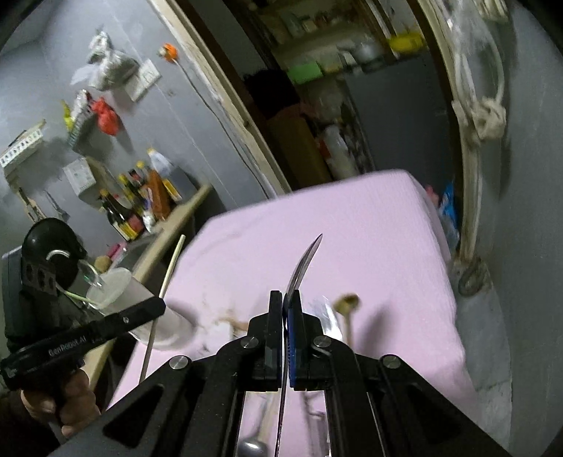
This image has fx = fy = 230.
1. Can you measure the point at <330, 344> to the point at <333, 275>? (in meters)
Approx. 0.184 m.
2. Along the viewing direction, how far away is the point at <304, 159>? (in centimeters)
Approx. 152.6 cm.
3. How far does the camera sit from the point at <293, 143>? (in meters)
Approx. 1.475 m.
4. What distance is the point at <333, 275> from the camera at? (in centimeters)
Approx. 25.6 cm.
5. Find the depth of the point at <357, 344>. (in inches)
Approx. 7.1 in.
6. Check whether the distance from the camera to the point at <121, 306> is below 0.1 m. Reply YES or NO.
NO.
